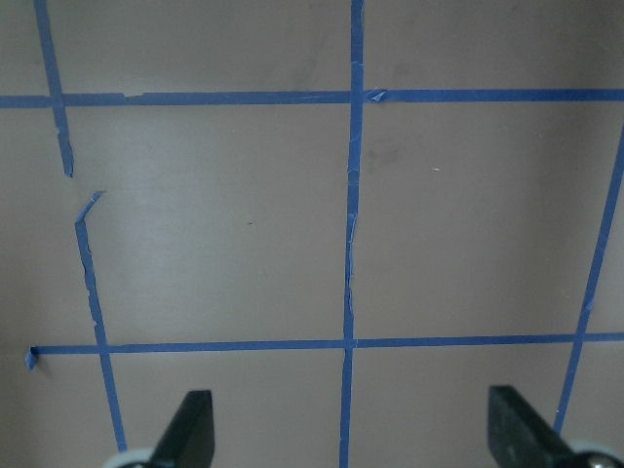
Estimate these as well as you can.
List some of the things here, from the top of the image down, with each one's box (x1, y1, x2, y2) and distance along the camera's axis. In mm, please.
1. blue tape: [34, 0, 73, 176]; 364 mm
2. blue tape: [339, 0, 364, 468]; 481 mm
3. blue tape: [365, 89, 624, 103]; 372 mm
4. blue tape: [63, 91, 350, 106]; 370 mm
5. blue tape: [0, 96, 52, 108]; 362 mm
6. blue tape: [30, 345, 101, 356]; 442 mm
7. blue tape: [24, 347, 38, 370]; 443 mm

